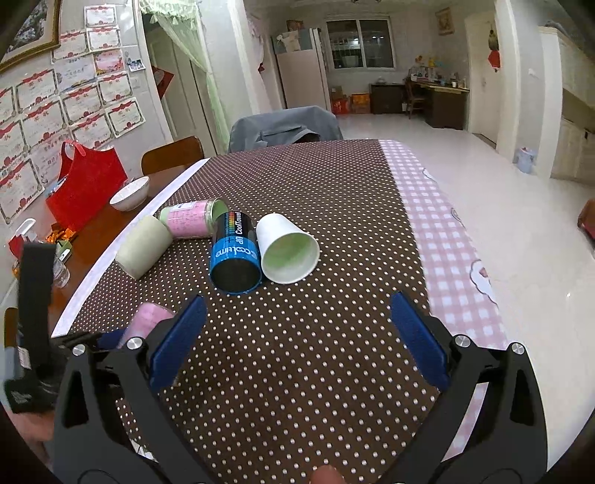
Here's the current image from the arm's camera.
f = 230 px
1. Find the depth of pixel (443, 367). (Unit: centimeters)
5.8cm.
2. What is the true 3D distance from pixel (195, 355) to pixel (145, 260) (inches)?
It comes to 7.9in.
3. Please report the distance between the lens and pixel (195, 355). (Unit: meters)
It's roughly 0.222m from the lens.
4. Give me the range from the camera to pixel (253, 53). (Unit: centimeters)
About 196.3cm.
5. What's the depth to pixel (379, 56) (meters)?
Somewhere near 3.471m.
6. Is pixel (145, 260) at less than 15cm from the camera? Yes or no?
No
